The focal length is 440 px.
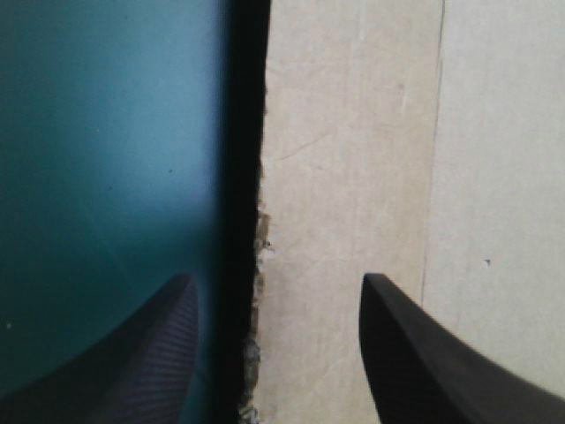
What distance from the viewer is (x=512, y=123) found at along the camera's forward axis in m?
0.239

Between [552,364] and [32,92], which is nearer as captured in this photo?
[32,92]

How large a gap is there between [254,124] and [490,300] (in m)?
0.167

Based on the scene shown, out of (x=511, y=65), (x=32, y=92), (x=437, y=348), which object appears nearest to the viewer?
(x=437, y=348)

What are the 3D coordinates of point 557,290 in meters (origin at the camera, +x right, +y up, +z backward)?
(0.166, -0.060, -0.262)

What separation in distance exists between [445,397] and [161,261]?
0.381 ft

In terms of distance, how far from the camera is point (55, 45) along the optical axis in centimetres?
14.2

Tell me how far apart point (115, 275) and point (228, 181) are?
5.2cm

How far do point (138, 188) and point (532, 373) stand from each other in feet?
0.813

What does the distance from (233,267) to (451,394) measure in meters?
0.113

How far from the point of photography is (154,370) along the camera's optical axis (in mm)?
84

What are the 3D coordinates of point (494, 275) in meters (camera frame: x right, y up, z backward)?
(0.117, -0.046, -0.240)

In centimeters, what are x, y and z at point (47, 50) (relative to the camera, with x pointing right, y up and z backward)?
(-7.4, 4.5, -14.1)

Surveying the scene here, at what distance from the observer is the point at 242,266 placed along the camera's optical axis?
6.78 inches

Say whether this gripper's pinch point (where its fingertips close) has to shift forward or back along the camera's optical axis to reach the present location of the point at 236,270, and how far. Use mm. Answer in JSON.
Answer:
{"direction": "forward", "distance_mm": 51}

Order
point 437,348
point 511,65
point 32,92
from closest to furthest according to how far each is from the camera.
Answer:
point 437,348 < point 32,92 < point 511,65

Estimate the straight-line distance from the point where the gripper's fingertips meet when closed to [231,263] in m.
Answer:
0.054

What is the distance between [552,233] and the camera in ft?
0.844

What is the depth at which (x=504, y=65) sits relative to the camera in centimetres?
23.4

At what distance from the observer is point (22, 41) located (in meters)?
0.138

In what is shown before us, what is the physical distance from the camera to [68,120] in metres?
0.145

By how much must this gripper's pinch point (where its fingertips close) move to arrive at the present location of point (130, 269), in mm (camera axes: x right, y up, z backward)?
(-54, 3, -36)

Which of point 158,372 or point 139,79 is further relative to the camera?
point 139,79

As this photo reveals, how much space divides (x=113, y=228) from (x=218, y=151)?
0.046 meters

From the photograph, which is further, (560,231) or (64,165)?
(560,231)

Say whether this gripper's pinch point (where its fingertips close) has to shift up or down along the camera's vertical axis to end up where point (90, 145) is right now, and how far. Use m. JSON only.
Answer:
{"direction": "up", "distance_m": 0.047}

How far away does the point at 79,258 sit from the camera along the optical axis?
149 millimetres
